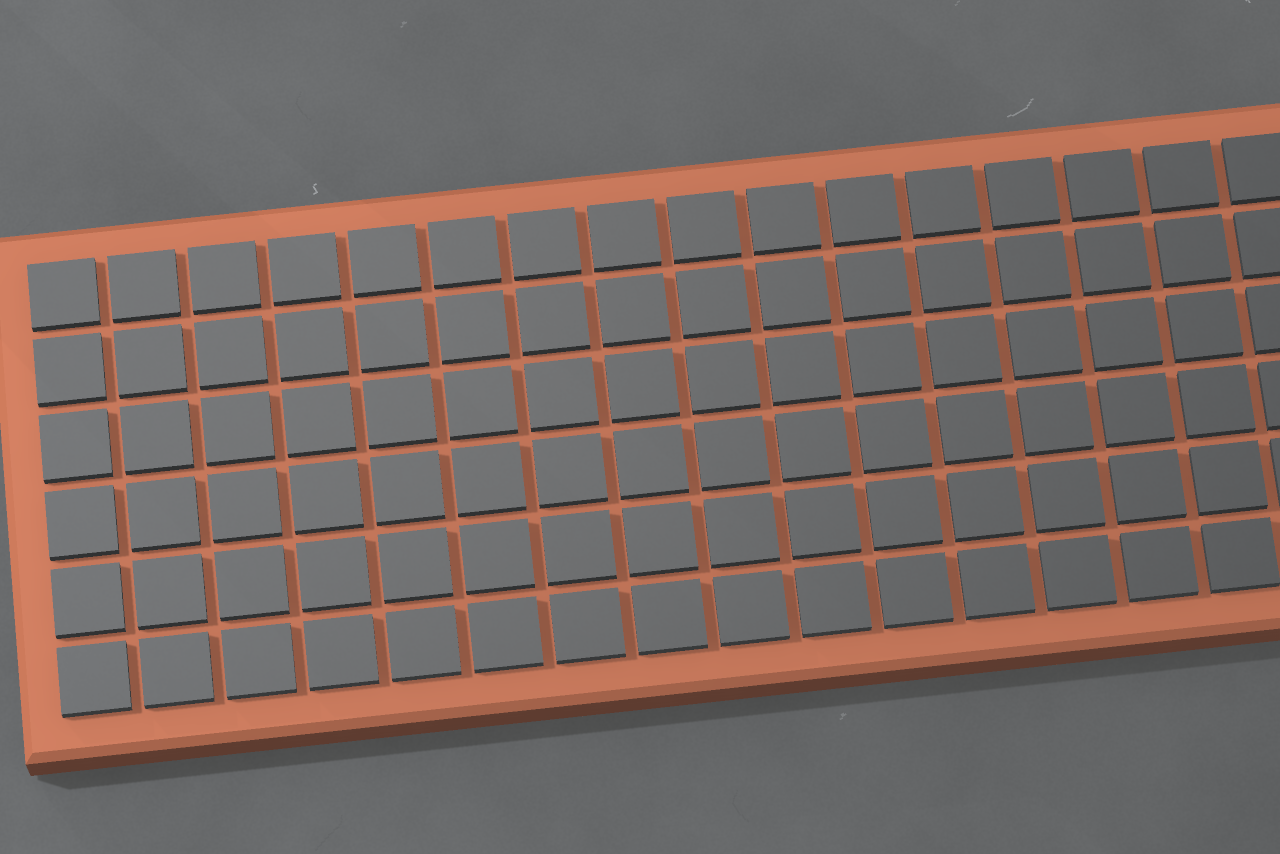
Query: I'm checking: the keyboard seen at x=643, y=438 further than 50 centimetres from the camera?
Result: yes
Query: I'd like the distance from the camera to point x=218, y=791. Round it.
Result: roughly 118 centimetres
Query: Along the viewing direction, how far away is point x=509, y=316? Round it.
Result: roughly 120 centimetres
